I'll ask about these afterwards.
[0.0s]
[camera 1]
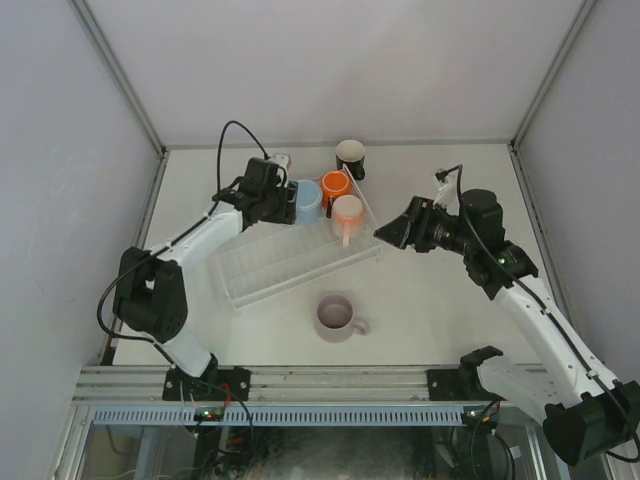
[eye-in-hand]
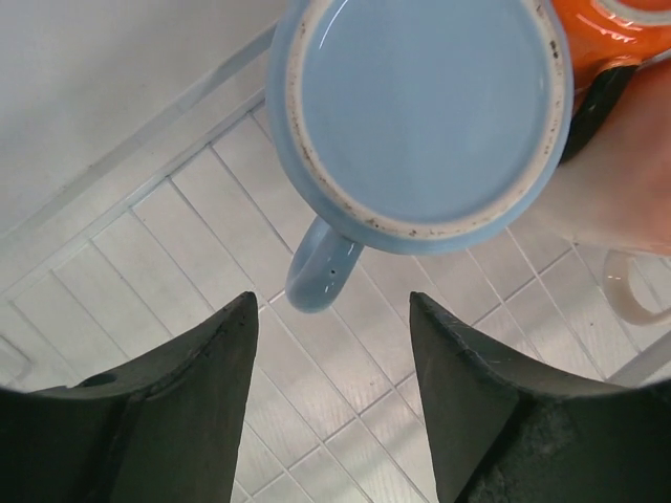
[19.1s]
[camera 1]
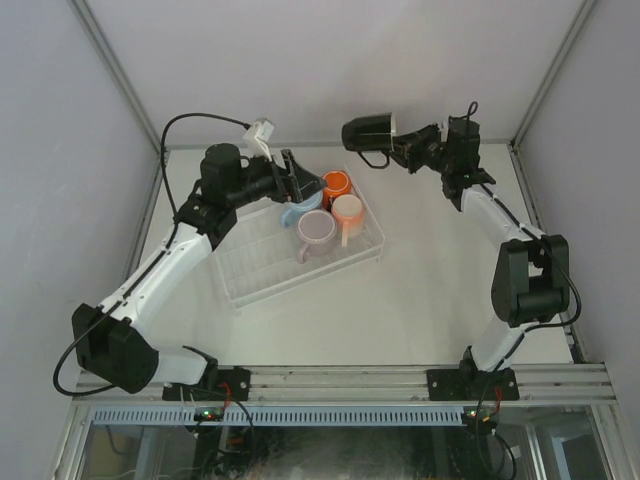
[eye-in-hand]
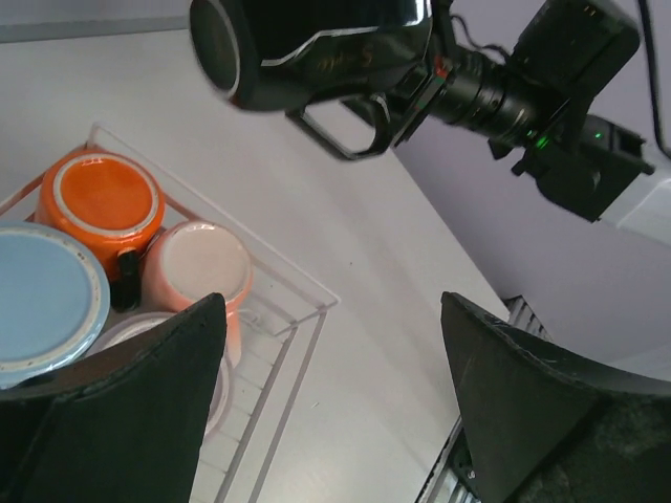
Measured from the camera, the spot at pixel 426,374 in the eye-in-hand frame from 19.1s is 0.598 m away.
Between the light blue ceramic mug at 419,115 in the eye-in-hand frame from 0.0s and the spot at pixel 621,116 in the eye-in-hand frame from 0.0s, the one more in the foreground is the light blue ceramic mug at 419,115 in the eye-in-hand frame from 0.0s.
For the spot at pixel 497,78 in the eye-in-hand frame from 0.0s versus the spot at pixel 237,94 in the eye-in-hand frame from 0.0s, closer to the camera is the spot at pixel 497,78 in the eye-in-hand frame from 0.0s.
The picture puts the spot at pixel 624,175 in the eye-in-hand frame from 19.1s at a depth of 0.301 m.
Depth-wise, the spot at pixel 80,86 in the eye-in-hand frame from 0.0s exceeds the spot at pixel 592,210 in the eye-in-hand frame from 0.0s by 0.055 m.
